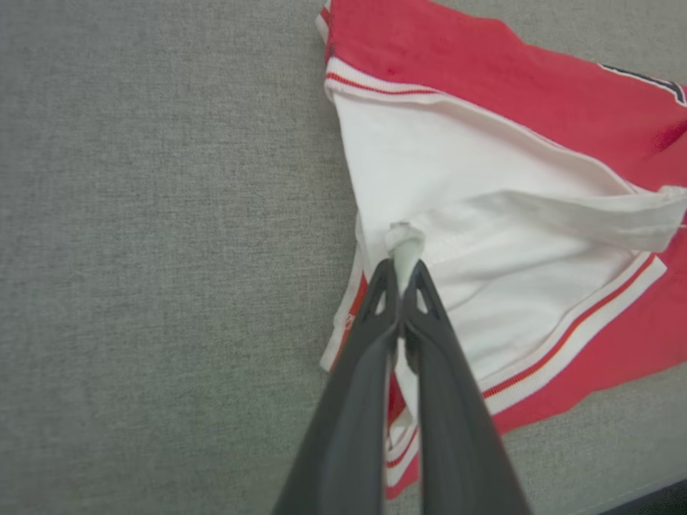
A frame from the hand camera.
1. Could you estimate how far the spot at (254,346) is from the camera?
Roughly 14.1 centimeters.
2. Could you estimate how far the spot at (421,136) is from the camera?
Roughly 14.6 centimeters.
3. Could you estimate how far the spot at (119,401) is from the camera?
Roughly 13.3 centimeters.
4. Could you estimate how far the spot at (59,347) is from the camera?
Roughly 13.3 centimeters.
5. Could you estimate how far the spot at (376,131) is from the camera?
Roughly 14.3 centimeters.
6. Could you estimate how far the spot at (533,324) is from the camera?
Roughly 14.7 centimeters.
